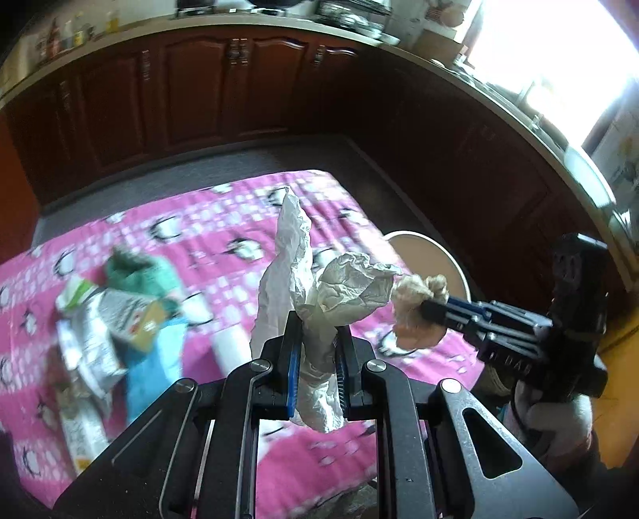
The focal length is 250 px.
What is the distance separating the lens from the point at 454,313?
6.69 inches

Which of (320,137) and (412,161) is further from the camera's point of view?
(320,137)

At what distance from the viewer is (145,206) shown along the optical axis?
1.051 ft

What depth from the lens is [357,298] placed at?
0.358 feet

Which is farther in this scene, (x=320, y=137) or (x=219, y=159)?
(x=320, y=137)

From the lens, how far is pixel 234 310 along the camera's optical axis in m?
0.276

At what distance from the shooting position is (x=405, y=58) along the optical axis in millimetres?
898

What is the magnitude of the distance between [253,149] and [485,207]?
127.8 centimetres

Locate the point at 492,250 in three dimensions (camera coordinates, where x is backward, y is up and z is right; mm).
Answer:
(-943, 52, 828)

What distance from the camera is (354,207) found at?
1.380ft

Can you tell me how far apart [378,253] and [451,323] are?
0.212m

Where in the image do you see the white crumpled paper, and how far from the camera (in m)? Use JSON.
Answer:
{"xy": [296, 272], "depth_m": 0.124}

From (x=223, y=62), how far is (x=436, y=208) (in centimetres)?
127.4

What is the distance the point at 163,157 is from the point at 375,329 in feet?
4.215

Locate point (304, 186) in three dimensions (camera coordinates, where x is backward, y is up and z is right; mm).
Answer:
(-415, 130, -20)

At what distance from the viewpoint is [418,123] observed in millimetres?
1054

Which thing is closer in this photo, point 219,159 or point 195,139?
point 195,139

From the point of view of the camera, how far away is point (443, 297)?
19.1cm
